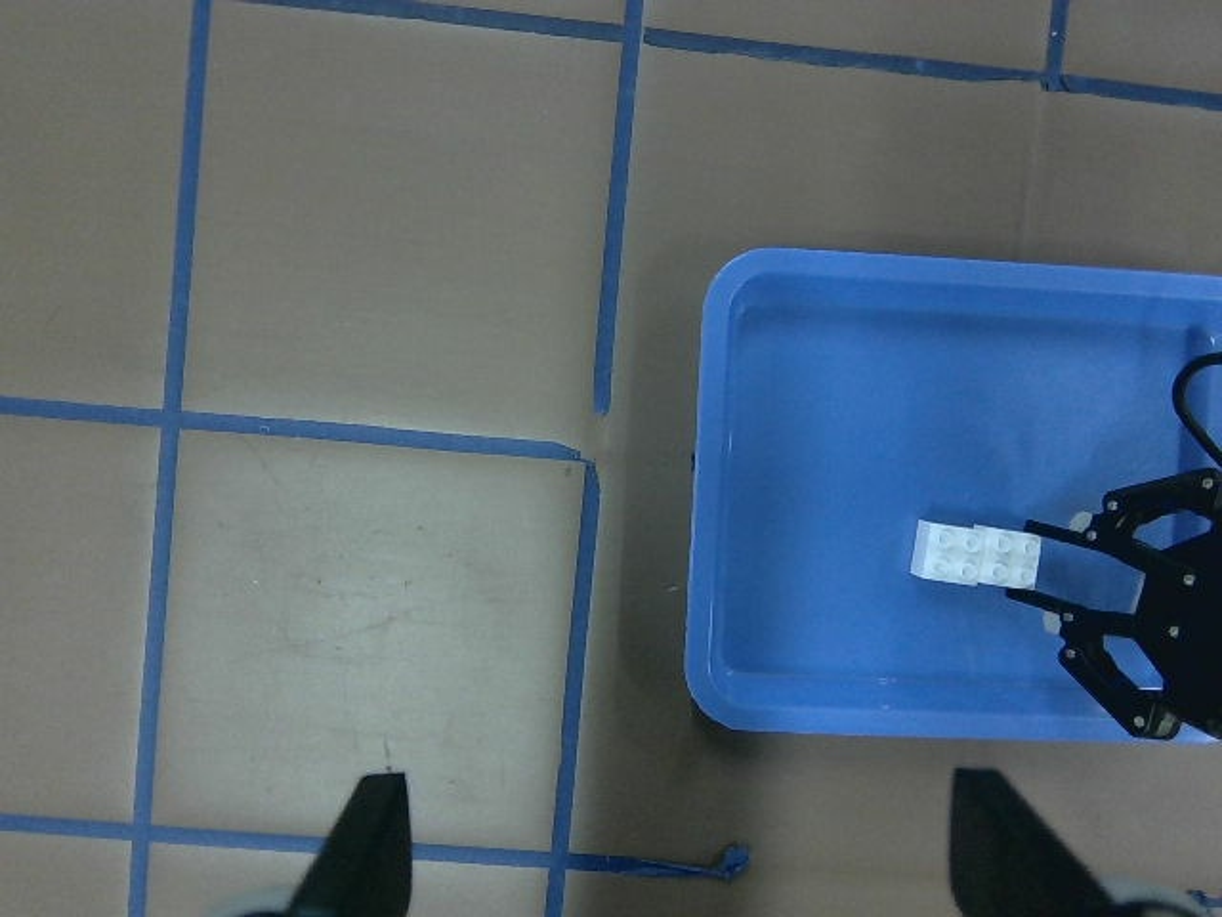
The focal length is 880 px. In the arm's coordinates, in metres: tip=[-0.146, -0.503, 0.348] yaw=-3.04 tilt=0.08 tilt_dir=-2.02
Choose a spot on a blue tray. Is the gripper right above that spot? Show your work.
Blue tray: at (884, 392)
Going straight down, the gripper lands at: (612, 539)
Offset right in the picture ~ 0.161 m
Offset up in the picture ~ 0.083 m
Picture right, in the arm's axes = (cos(yaw), sin(yaw)) = (cos(-3.04), sin(-3.04)) = (-0.995, -0.101)
Picture up, in the arm's axes = (-sin(yaw), cos(yaw)) = (0.101, -0.995)
Move = offset right * picture right + offset up * picture up = 0.161 * (-0.995, -0.101) + 0.083 * (0.101, -0.995) = (-0.152, -0.099) m
Target = tip + move = (-0.146, -0.503) + (-0.152, -0.099) = (-0.298, -0.602) m
Length of the move = sqrt((-0.152)**2 + (-0.099)**2) = 0.181 m
Lined up (within 0.02 m)? 0.181 >= 0.02, so no
